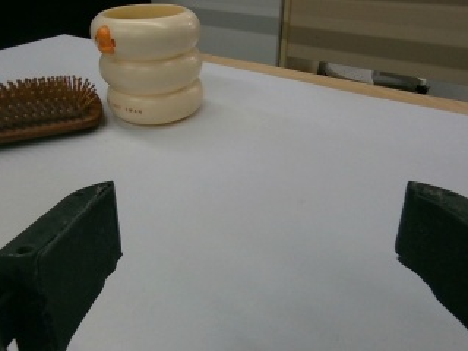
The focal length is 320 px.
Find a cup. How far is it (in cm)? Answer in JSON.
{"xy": [148, 62], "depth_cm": 28.3}
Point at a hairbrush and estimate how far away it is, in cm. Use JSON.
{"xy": [29, 110], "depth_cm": 29.2}
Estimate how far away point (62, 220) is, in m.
0.069
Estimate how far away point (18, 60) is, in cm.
50.3
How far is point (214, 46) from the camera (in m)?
1.601
